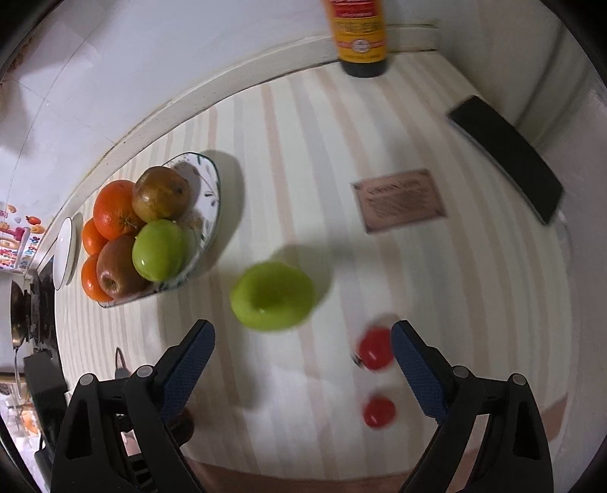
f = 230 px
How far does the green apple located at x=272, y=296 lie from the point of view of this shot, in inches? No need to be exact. Depth: 6 inches.
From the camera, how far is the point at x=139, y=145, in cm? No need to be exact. 30 centimetres, roughly.
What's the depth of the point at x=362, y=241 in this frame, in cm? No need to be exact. It's roughly 19 centimetres from the lens.
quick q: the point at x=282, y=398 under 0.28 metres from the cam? yep
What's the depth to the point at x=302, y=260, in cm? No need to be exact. Looks like 20 centimetres.
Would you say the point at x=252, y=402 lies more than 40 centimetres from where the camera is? nope
